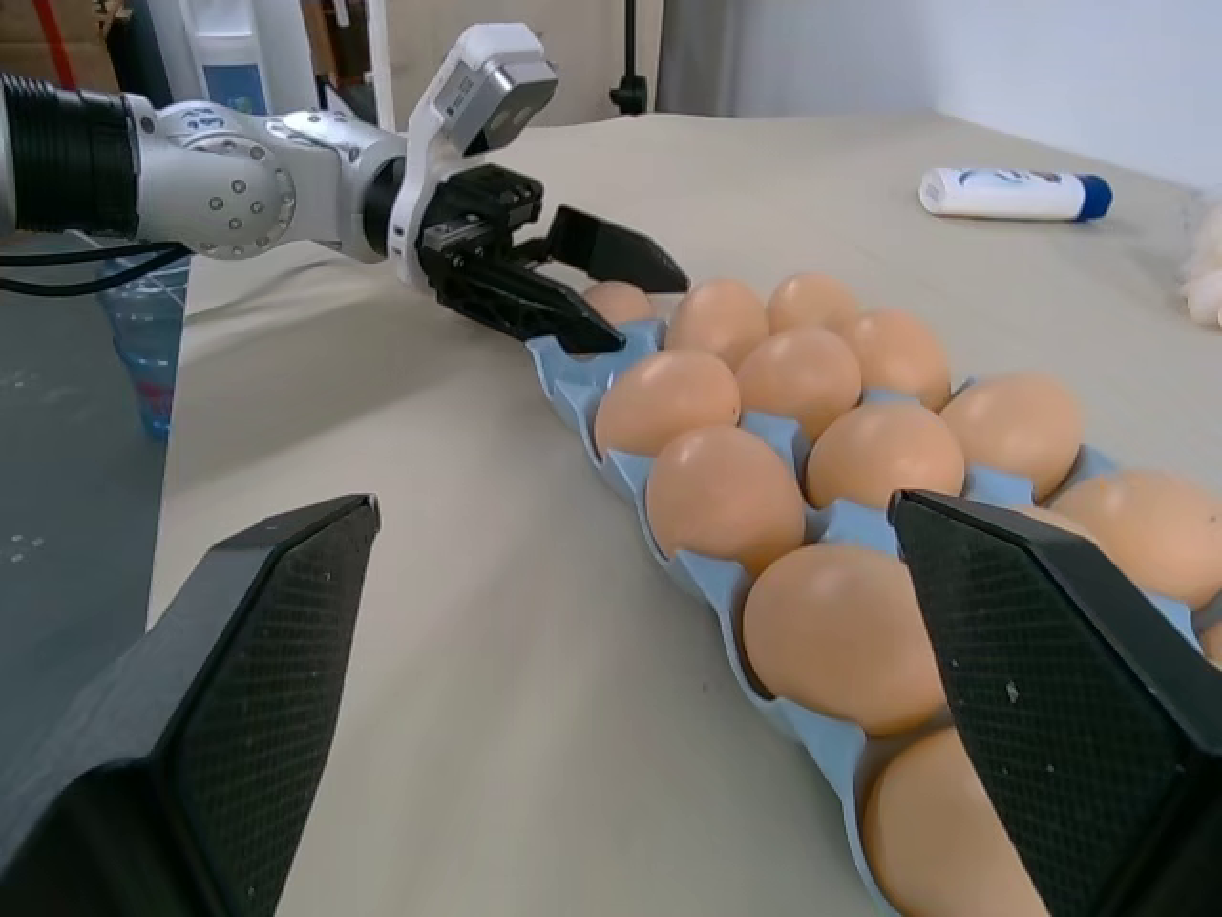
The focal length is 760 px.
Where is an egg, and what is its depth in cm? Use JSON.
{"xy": [722, 497], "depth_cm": 20.7}
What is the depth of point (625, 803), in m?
0.173
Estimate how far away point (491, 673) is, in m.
0.203
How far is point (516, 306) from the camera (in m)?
0.318
